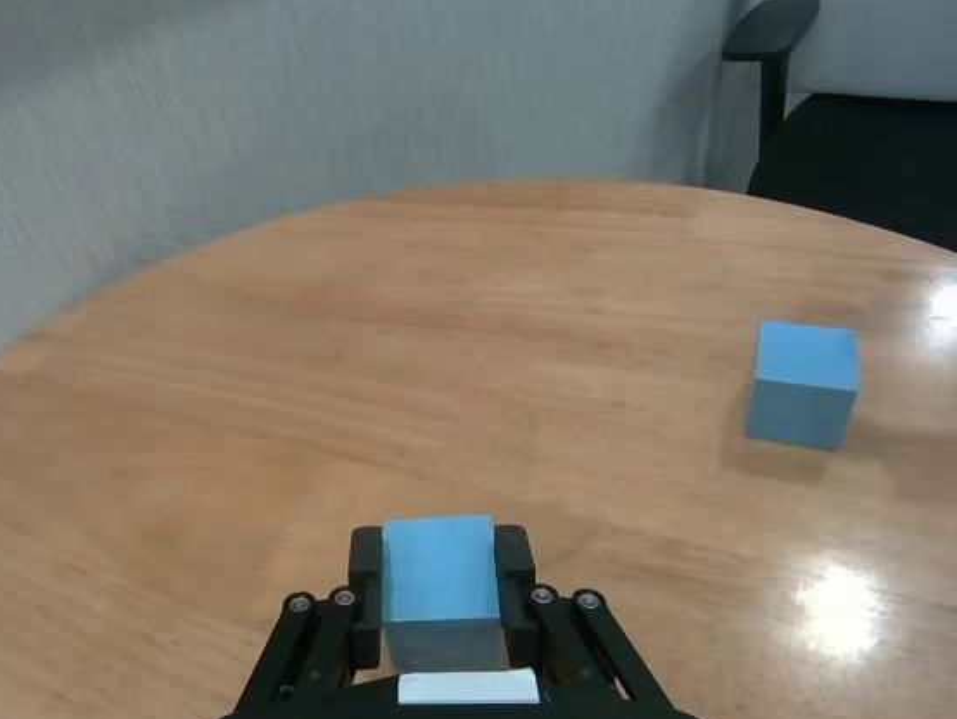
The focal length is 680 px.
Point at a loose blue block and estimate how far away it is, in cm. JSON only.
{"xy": [804, 382], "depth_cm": 21.8}
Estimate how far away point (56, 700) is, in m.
0.219
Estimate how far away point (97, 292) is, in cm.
41.4
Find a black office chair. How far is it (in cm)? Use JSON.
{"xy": [817, 99], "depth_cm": 107.9}
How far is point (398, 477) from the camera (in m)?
0.260
